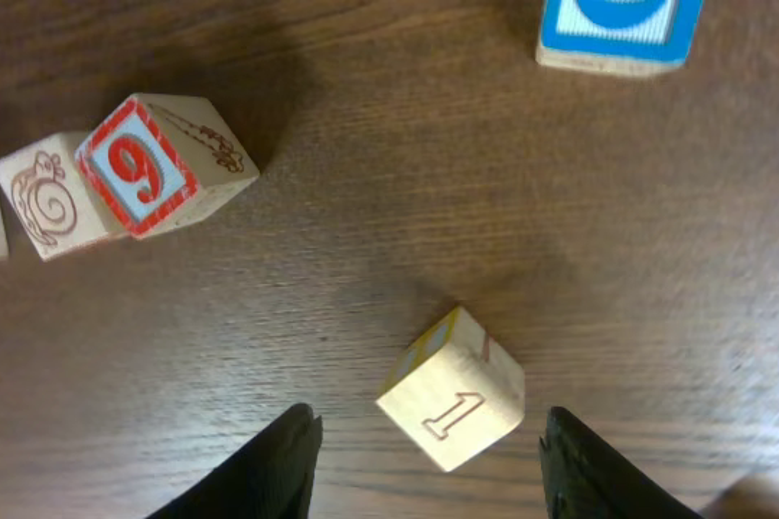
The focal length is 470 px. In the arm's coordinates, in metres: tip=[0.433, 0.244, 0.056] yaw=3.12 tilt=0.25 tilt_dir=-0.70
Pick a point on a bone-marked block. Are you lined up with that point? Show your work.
Bone-marked block: pixel (452, 394)
Going straight down, the gripper lands at: (451, 354)
Offset right in the image ≈ 0.001 m
Offset up in the image ≈ -0.011 m
Image right, in the arm's axes = (cos(yaw), sin(yaw)) = (cos(3.12), sin(3.12)) = (-1.000, 0.022)
Image up, in the arm's axes = (-sin(yaw), cos(yaw)) = (-0.022, -1.000)
Move = offset right × image right + offset up × image up = 0.001 × (-1.000, 0.022) + (-0.011) × (-0.022, -1.000) = (-0.001, 0.011) m
Goal = tip + move = (0.433, 0.244) + (-0.001, 0.011) = (0.432, 0.255) m
Length of the move = √((-0.001)² + 0.011²) = 0.011 m
Lined up (within 0.02 m)? 0.011 < 0.02, so yes
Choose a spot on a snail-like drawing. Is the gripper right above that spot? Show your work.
Snail-like drawing: pixel (42, 199)
Going straight down, the gripper lands at: (451, 354)
Offset right in the image ≈ -0.121 m
Offset up in the image ≈ 0.039 m
Image right, in the arm's axes = (cos(yaw), sin(yaw)) = (cos(3.12), sin(3.12)) = (-1.000, 0.022)
Image up, in the arm's axes = (-sin(yaw), cos(yaw)) = (-0.022, -1.000)
Move = offset right × image right + offset up × image up = -0.121 × (-1.000, 0.022) + 0.039 × (-0.022, -1.000) = (0.120, -0.042) m
Goal = tip + move = (0.433, 0.244) + (0.120, -0.042) = (0.553, 0.202) m
Length of the move = √(0.120² + (-0.042)²) = 0.127 m
Lined up (within 0.02 m)? 0.127 ≥ 0.02, so no
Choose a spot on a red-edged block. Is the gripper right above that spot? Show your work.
Red-edged block: pixel (140, 178)
Going straight down, the gripper lands at: (451, 354)
Offset right in the image ≈ -0.086 m
Offset up in the image ≈ 0.046 m
Image right, in the arm's axes = (cos(yaw), sin(yaw)) = (cos(3.12), sin(3.12)) = (-1.000, 0.022)
Image up, in the arm's axes = (-sin(yaw), cos(yaw)) = (-0.022, -1.000)
Move = offset right × image right + offset up × image up = -0.086 × (-1.000, 0.022) + 0.046 × (-0.022, -1.000) = (0.085, -0.048) m
Goal = tip + move = (0.433, 0.244) + (0.085, -0.048) = (0.518, 0.196) m
Length of the move = √(0.085² + (-0.048)²) = 0.098 m
Lined up (within 0.02 m)? 0.098 ≥ 0.02, so no
